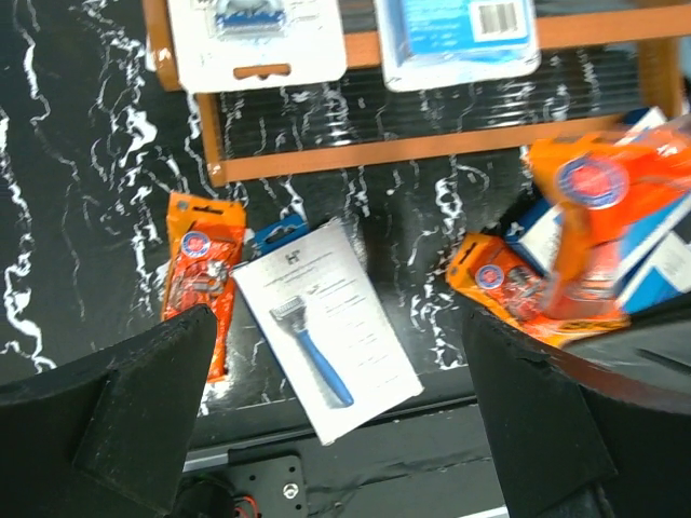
the orange bag at <205, 227> left or right of hand - Left
forward distance from the jaw tips along the tool axis to the orange bag at <205, 227> - 0.202 m
